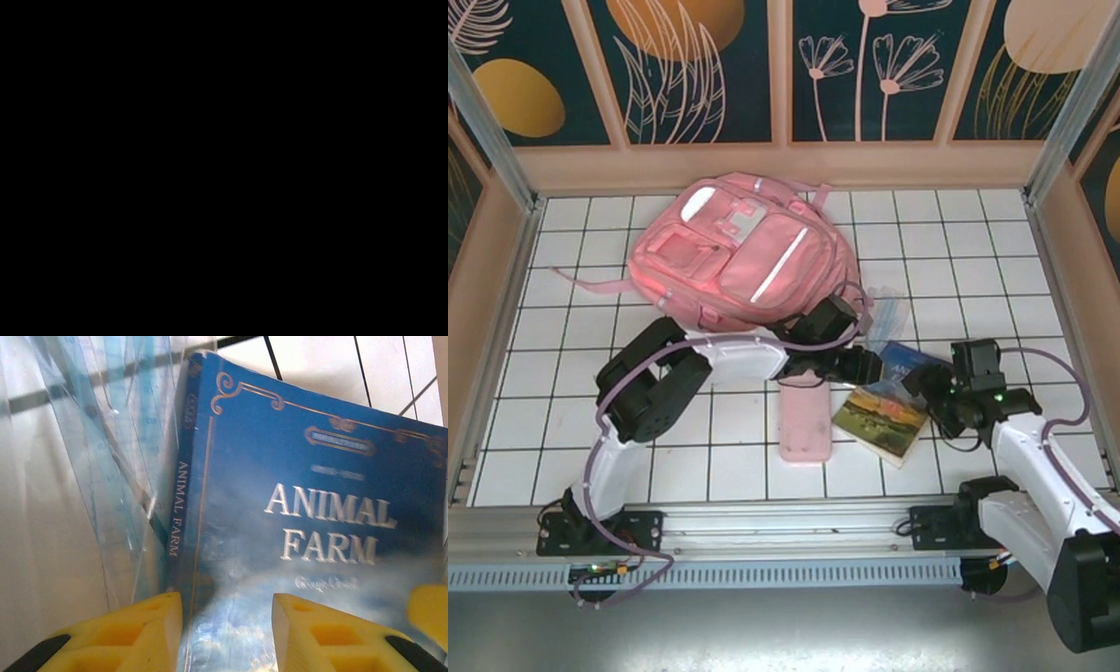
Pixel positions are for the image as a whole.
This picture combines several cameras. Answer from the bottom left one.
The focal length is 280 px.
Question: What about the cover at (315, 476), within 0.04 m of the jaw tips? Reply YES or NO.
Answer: NO

